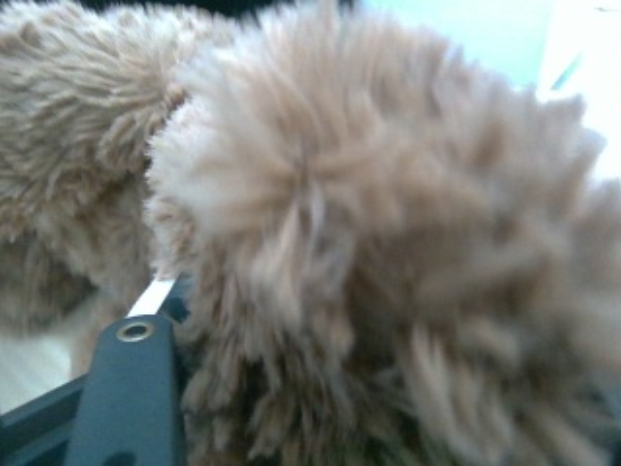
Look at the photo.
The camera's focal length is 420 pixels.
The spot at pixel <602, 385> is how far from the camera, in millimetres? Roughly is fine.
62

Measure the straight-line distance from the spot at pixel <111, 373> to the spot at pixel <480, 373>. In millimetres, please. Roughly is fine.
57

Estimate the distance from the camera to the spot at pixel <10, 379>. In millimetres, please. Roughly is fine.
189

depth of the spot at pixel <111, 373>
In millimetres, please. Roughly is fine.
67

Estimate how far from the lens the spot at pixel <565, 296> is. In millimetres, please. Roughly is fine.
62

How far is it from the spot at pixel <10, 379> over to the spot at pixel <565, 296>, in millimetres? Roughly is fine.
223

